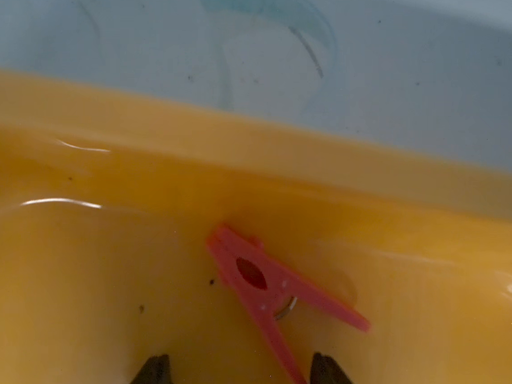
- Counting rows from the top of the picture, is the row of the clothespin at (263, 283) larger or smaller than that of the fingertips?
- smaller
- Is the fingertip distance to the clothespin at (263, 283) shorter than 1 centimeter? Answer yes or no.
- no
